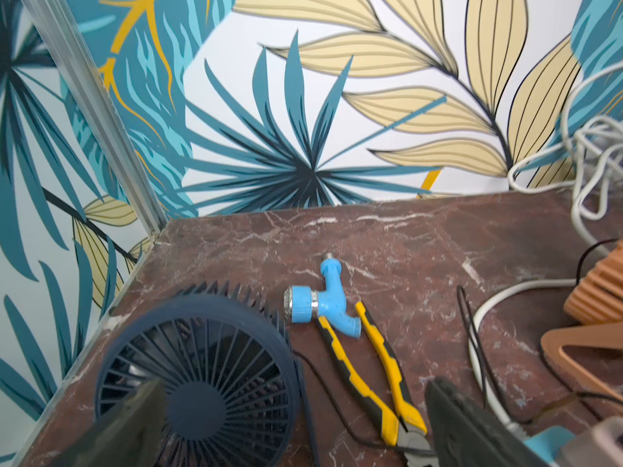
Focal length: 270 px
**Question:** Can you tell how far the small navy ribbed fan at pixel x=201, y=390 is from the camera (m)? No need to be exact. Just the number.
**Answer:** 0.17

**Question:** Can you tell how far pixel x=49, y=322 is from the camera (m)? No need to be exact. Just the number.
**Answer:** 0.31

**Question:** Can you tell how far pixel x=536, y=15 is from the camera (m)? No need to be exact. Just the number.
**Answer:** 0.37

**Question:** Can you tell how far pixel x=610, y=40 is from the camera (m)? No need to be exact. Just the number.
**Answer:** 0.39

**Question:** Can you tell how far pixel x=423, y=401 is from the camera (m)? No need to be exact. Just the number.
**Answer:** 0.25

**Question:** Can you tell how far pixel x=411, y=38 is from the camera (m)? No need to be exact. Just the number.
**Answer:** 0.38

